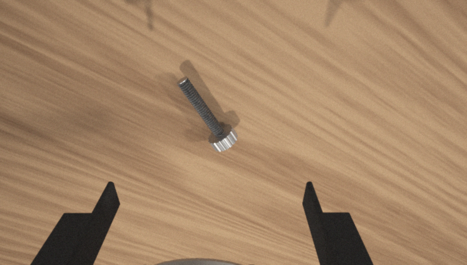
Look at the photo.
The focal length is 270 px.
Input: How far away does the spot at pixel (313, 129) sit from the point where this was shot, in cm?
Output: Looks like 24.5 cm.
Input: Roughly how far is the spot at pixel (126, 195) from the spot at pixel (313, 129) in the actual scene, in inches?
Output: Roughly 7.8 in in a straight line.
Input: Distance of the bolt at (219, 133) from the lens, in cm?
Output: Somewhere near 22.5 cm.
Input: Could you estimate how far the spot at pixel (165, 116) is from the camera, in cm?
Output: 23.2 cm or so.
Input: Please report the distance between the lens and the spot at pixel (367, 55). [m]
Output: I'd estimate 0.209 m.
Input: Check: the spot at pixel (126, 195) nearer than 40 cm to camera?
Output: yes
